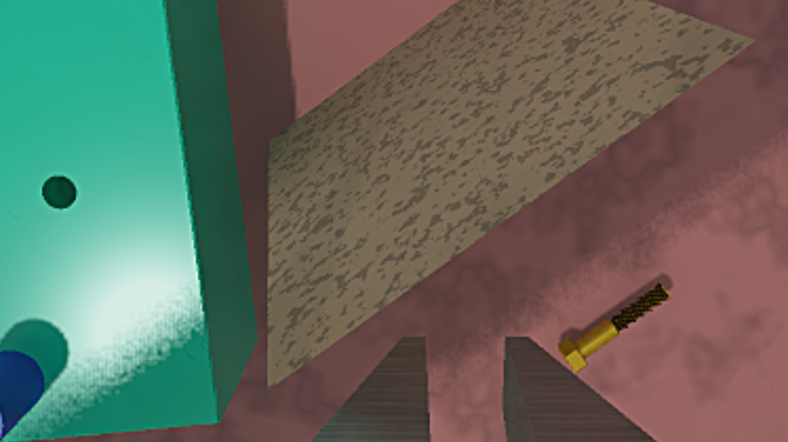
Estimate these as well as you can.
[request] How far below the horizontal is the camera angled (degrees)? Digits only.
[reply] 78
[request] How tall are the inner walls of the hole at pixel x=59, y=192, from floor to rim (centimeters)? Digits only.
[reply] 0.9
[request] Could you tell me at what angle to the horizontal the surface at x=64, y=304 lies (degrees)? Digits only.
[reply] 0
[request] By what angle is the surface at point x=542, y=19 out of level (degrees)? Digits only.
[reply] 77
